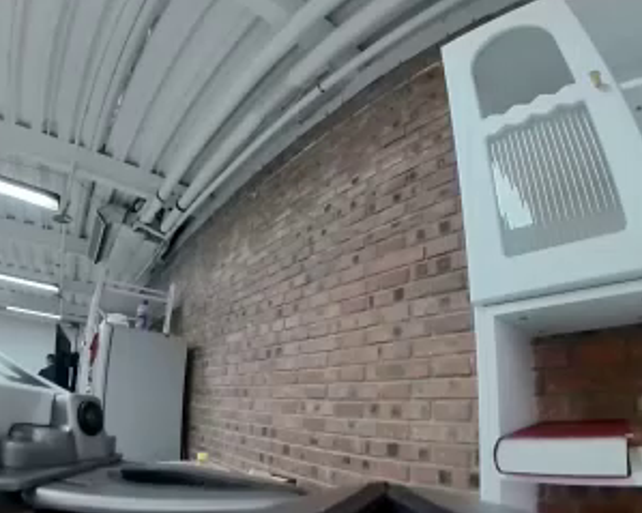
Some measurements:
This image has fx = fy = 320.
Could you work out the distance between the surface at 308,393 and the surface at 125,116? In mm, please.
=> 2276 millimeters.
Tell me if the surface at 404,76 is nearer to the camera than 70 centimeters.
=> No.
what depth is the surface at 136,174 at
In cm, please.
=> 264 centimeters.
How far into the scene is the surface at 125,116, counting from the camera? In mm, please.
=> 2211 millimeters.
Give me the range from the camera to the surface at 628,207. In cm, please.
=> 31 centimeters.
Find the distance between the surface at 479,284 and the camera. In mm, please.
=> 442 millimeters.
